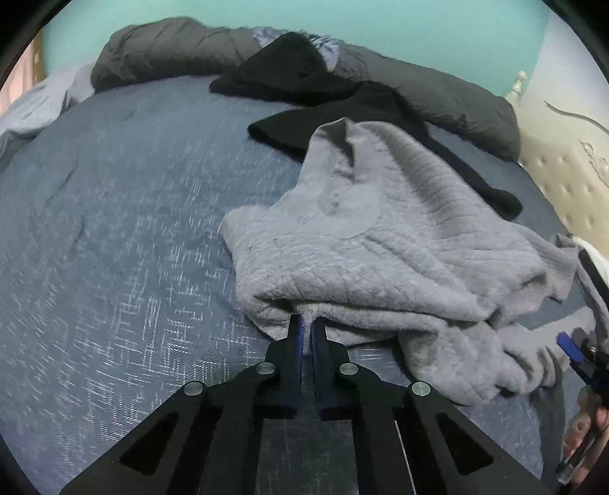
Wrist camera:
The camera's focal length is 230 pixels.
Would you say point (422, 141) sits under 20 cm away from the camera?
No.

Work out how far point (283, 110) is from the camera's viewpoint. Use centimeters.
41.1 cm.

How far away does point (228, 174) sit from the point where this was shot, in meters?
0.249 m.

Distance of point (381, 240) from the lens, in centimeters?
16.5 cm.

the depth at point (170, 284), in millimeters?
156 mm.

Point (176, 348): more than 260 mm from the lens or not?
No.

